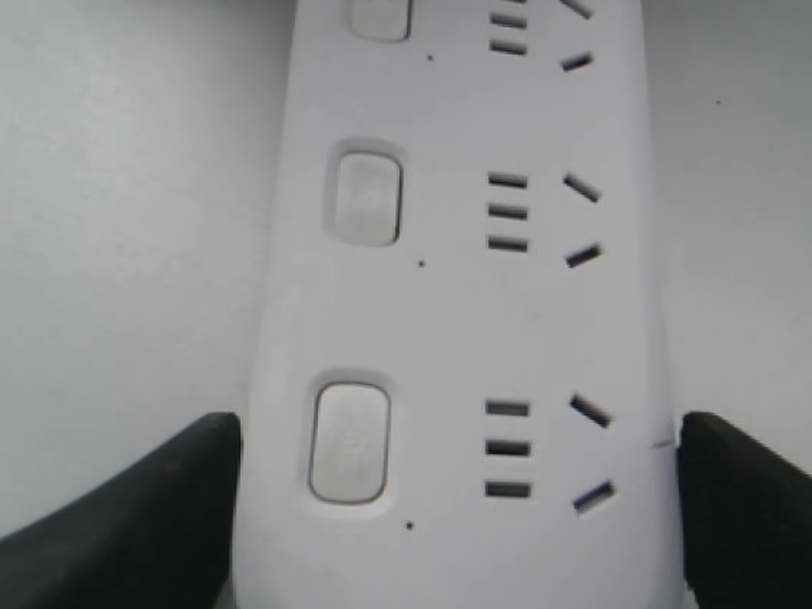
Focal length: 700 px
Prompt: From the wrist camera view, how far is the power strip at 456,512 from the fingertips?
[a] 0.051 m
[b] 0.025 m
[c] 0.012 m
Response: c

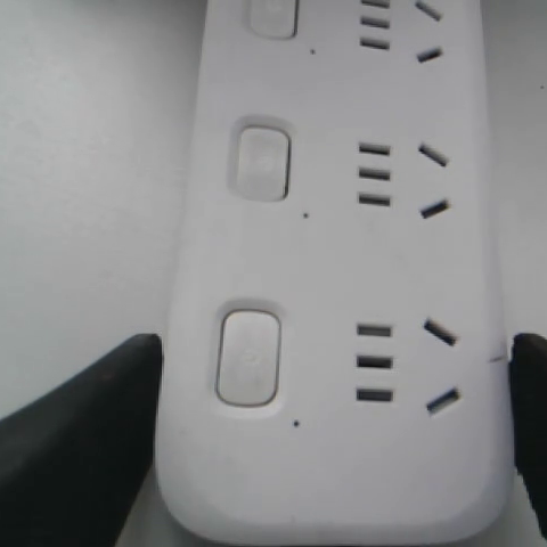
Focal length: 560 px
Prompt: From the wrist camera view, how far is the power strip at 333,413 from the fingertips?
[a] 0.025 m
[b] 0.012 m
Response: b

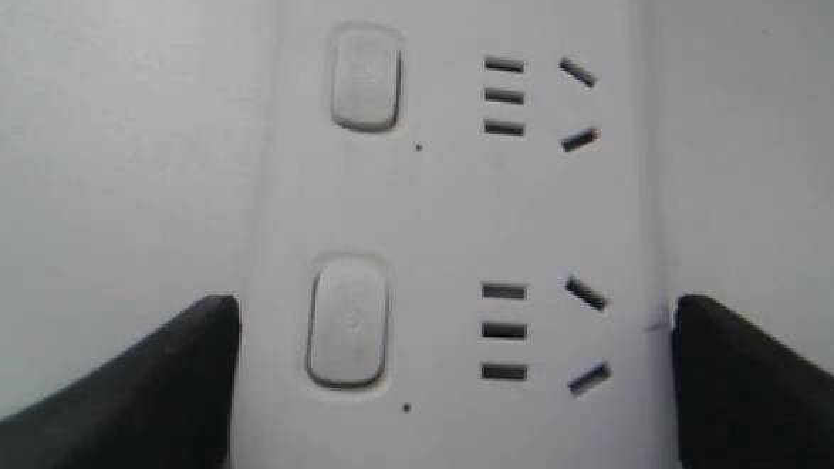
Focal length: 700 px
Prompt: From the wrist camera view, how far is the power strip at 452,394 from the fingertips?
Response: 0.013 m

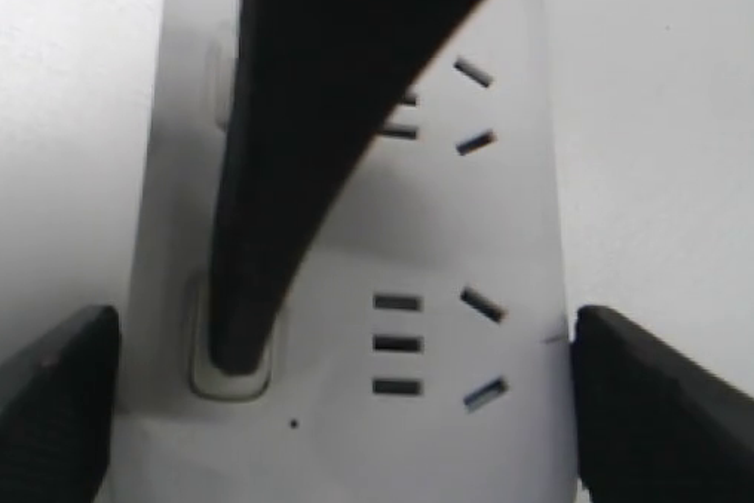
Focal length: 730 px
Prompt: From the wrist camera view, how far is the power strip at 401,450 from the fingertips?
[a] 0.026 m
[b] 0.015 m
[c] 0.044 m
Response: b

